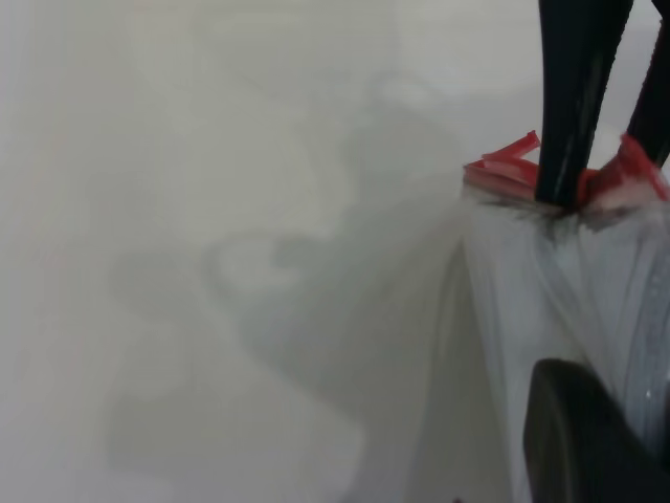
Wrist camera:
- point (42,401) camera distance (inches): 9.9
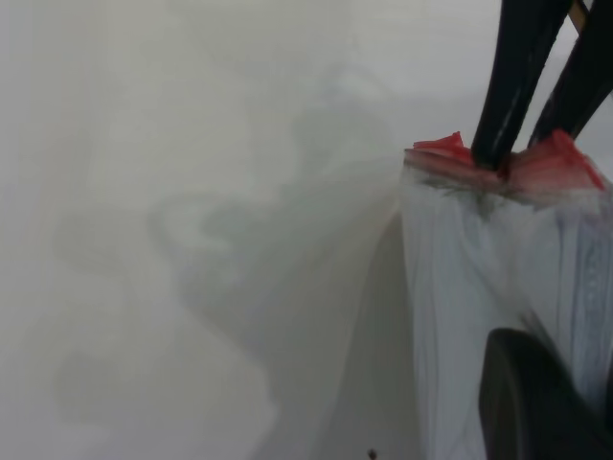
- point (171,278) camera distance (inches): 11.1
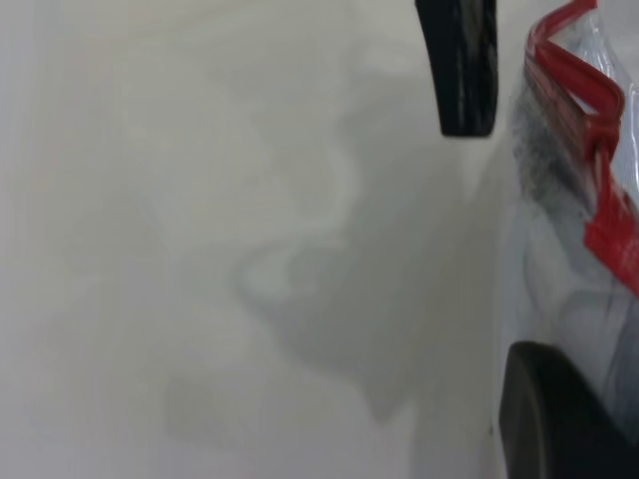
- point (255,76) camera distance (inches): 15.4
